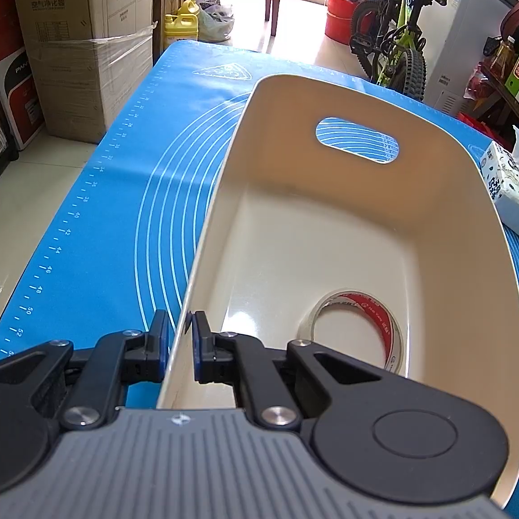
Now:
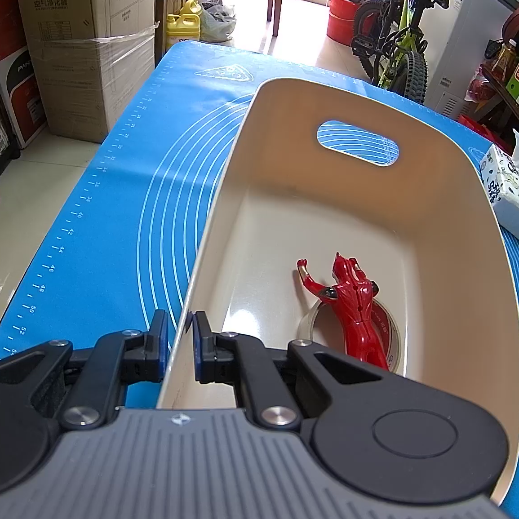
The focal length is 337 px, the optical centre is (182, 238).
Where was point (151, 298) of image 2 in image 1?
[149, 298]
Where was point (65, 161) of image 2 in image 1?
[64, 162]
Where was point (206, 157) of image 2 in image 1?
[204, 157]
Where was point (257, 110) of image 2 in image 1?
[255, 107]
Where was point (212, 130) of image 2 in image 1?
[210, 129]
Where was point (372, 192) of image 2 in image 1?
[372, 190]
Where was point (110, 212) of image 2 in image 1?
[107, 212]
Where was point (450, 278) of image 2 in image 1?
[452, 276]
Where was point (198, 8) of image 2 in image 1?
[196, 8]
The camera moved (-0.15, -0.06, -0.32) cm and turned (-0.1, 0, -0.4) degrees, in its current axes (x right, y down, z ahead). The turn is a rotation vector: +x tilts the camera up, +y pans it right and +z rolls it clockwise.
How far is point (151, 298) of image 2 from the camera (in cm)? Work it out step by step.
Match in image 1: (149, 298)
Lens distortion: small
Corrected for the turn = (149, 298) rotated by (0.1, 0, 0.4) degrees = (149, 297)
Shift in x = 149 - 151 = -2 px, too small to triangulate
Estimated depth ≈ 24.8 cm
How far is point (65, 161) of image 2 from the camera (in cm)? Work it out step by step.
Match in image 1: (64, 162)
Lens distortion: too large to triangulate
Estimated depth ≈ 95.3 cm
